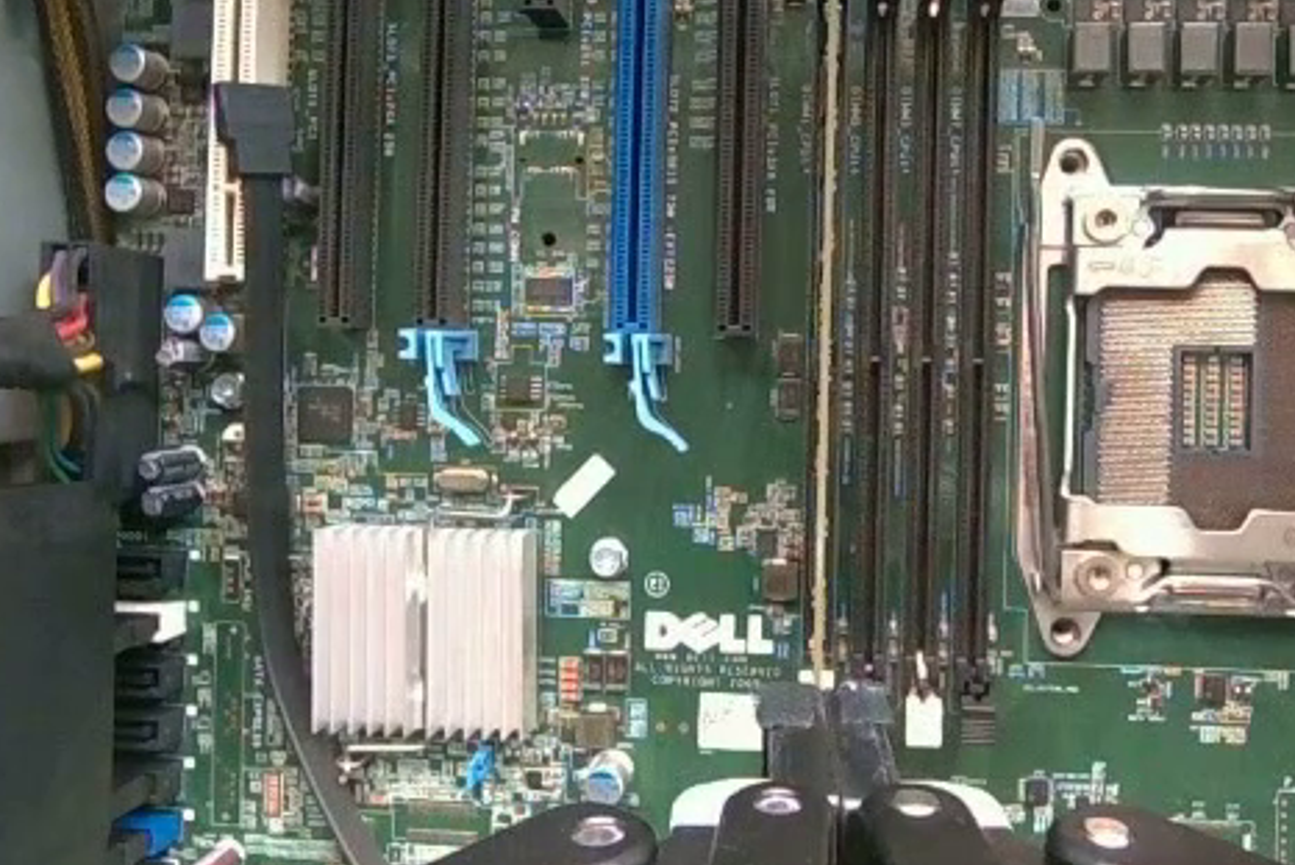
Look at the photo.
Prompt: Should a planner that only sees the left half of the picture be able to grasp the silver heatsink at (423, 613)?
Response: yes

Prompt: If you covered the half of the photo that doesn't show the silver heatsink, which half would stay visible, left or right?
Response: left

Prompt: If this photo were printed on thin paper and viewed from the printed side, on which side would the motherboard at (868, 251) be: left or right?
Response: right

